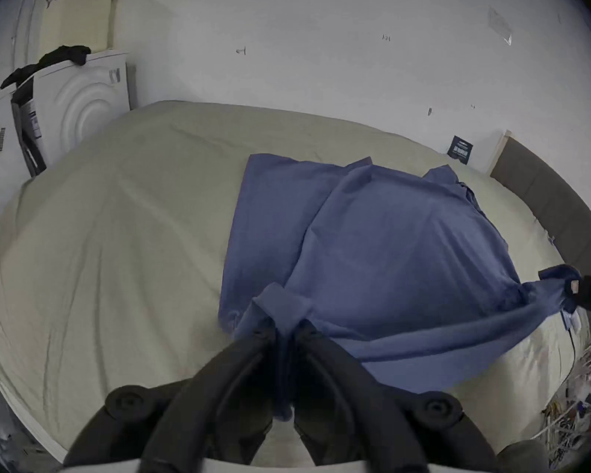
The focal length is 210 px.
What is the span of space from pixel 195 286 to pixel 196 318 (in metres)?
0.035

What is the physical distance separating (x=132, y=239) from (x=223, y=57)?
0.978 meters

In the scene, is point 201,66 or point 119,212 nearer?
point 119,212

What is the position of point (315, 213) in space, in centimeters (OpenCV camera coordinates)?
(2.7, -3.1, 28.6)

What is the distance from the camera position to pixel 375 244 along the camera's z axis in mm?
265

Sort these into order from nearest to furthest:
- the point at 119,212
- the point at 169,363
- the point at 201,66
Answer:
the point at 169,363
the point at 119,212
the point at 201,66

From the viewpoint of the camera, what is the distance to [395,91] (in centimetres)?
77.8

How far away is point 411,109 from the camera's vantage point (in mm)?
827

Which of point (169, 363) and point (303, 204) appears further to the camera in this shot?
point (303, 204)

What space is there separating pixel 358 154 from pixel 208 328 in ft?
1.739

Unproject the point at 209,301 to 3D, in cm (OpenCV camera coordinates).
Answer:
(-8.3, 6.4, 18.7)

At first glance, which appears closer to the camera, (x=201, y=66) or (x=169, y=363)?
(x=169, y=363)

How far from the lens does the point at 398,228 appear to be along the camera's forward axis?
28.9cm

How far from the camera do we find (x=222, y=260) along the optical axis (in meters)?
0.221

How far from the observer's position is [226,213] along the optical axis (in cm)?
27.2

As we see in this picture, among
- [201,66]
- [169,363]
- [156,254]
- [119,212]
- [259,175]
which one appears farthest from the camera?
[201,66]

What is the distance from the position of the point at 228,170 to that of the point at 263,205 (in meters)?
0.121

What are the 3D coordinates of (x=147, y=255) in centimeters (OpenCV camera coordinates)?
(-17.2, 2.2, 20.5)

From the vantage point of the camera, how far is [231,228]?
25.2 cm

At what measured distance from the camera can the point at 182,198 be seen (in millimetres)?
279

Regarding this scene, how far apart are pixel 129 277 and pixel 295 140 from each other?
478 millimetres

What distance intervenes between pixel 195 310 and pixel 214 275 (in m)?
0.043

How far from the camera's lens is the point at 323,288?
0.710ft
